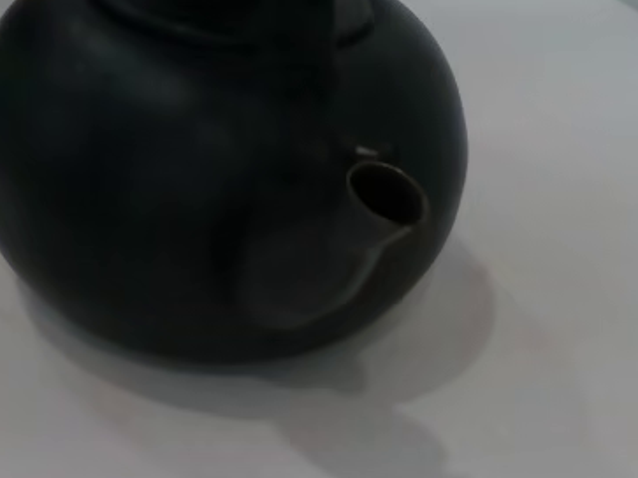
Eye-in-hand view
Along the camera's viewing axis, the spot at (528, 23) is 55.4 centimetres out.
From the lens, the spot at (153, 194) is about 24.1 centimetres away.
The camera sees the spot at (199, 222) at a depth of 23.9 centimetres.
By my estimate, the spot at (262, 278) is 23.4 centimetres from the camera.
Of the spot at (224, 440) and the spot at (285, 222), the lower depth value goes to the spot at (285, 222).
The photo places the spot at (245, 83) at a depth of 24.2 centimetres.
